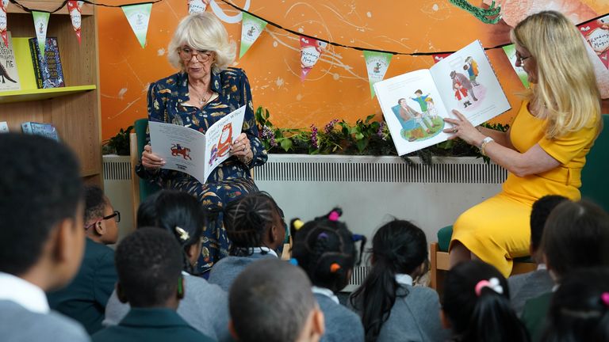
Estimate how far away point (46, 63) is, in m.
3.463
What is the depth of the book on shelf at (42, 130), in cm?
343.6
